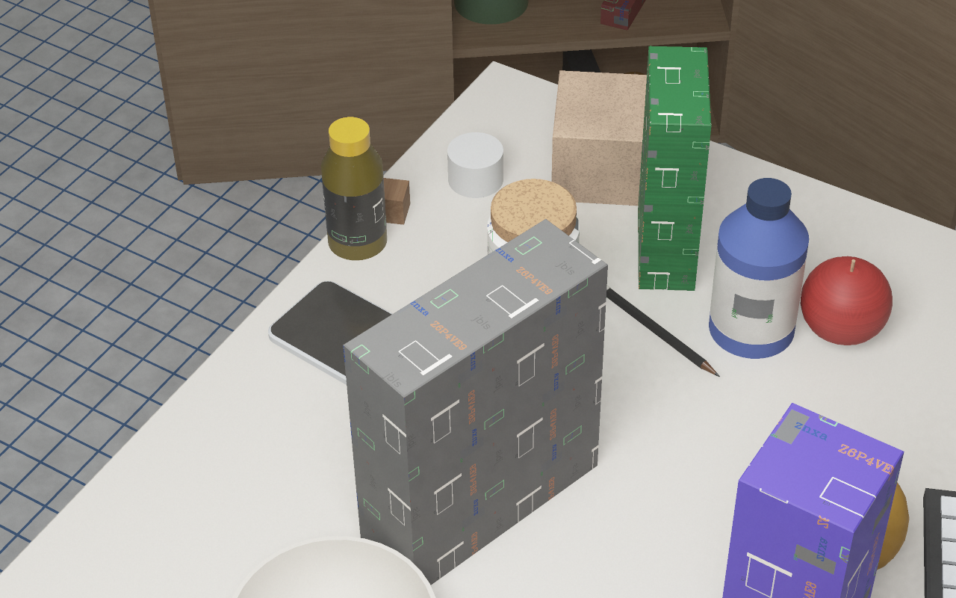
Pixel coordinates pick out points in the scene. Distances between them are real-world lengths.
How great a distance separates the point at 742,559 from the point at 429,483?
0.197m

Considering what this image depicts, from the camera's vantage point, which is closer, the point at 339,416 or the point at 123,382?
the point at 339,416

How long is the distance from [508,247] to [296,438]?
245 mm

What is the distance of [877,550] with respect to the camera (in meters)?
1.111

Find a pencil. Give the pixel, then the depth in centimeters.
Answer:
(659,331), 137.5 centimeters

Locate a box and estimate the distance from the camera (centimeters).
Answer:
(479,399), 113.9 centimeters

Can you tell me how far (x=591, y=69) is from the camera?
2.995 m

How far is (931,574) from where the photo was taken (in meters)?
1.209

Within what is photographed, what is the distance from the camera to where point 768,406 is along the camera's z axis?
1.331 meters

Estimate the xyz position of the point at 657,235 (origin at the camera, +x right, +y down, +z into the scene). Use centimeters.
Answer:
(13.2, -4.6, 137.5)

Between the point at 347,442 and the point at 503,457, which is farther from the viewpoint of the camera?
the point at 347,442

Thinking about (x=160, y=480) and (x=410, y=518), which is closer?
(x=410, y=518)

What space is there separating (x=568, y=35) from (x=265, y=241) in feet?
1.800

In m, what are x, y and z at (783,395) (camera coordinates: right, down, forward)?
(0.218, 0.069, 1.338)

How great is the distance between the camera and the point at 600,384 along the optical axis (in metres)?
1.233

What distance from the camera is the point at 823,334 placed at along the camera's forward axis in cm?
135.1

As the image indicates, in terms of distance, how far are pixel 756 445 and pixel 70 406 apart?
148.4 cm

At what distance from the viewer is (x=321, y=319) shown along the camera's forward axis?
138.5 centimetres

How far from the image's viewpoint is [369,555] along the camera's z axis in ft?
3.958
